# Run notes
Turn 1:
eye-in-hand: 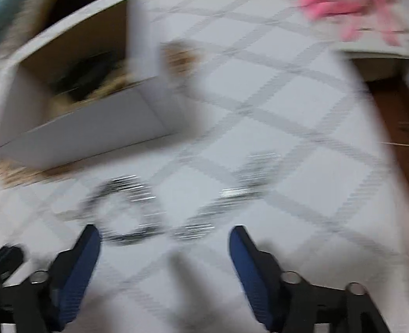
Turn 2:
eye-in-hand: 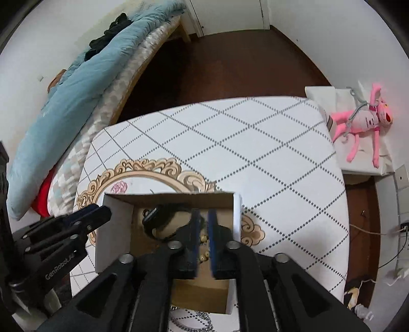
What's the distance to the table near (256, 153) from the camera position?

228 millimeters.

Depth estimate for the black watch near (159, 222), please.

209 millimeters.

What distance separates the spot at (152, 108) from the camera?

1049 millimeters.

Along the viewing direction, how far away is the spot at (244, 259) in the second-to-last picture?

96 millimeters.

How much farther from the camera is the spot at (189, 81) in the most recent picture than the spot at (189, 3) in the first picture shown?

803 millimeters.

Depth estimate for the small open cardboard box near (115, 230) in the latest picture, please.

200 millimeters.

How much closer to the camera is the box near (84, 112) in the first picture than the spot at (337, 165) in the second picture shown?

29 millimeters.

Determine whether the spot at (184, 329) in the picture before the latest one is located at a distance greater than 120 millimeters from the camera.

Yes.

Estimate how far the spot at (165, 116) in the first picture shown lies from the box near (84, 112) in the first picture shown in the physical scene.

61 millimeters.

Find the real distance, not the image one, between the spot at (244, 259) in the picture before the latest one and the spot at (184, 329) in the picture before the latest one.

104 millimeters.

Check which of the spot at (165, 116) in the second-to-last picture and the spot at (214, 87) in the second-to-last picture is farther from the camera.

The spot at (214, 87) in the second-to-last picture.

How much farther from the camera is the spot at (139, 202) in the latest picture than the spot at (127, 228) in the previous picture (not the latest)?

31 millimeters.

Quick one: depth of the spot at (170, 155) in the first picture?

199 millimeters.

